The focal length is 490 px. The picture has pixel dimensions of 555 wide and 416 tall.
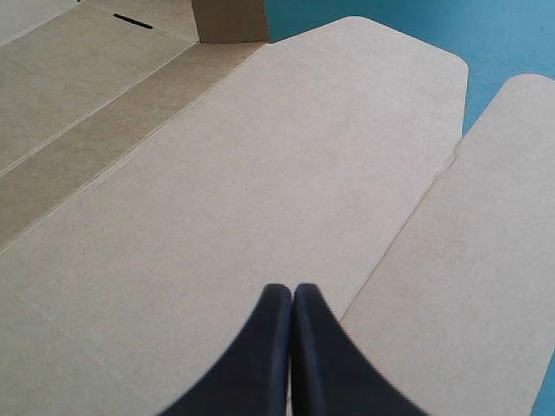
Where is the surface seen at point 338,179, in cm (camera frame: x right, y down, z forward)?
(4.4, -2.1, 35.1)

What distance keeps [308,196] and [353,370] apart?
26.3 centimetres

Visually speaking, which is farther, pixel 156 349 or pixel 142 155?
pixel 142 155

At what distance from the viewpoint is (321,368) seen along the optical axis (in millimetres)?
83

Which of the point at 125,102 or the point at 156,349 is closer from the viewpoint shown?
the point at 156,349

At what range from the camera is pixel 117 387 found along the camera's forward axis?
264 millimetres

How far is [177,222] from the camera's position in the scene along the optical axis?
33.4cm

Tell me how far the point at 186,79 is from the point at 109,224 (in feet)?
0.56

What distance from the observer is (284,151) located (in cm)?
37.5

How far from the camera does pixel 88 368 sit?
0.891 ft

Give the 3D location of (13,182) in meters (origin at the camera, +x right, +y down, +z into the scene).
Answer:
(-0.196, -0.020, 0.373)

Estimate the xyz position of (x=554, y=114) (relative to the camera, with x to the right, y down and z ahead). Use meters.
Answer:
(0.215, -0.073, 0.381)

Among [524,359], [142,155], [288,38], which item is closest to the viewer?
[524,359]

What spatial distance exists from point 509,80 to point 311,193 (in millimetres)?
209

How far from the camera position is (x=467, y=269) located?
295mm

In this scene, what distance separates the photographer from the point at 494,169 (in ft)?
1.14

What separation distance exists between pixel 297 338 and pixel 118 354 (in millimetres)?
208

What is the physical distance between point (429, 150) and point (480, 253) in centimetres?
9.5

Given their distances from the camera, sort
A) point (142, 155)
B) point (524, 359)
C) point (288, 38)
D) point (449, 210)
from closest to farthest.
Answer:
point (524, 359)
point (449, 210)
point (142, 155)
point (288, 38)

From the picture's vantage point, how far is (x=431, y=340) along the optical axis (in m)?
0.27

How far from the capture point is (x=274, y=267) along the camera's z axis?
1.001 feet

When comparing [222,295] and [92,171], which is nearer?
[222,295]

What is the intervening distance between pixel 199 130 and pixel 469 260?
0.23 m
